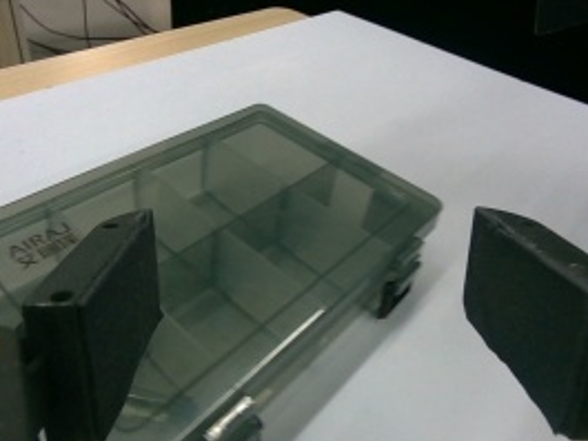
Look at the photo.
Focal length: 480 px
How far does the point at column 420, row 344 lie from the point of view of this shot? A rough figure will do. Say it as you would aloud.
two hundred forty-one millimetres
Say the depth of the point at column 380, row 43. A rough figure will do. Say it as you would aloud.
five hundred sixty-four millimetres
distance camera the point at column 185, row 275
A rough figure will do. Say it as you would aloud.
two hundred nineteen millimetres
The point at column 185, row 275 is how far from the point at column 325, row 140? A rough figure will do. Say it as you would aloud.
one hundred twenty-three millimetres
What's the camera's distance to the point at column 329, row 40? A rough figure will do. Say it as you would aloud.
five hundred forty-five millimetres
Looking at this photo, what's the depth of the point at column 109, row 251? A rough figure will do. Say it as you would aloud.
seventy-nine millimetres
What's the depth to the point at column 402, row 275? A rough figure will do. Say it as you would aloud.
two hundred thirty-one millimetres
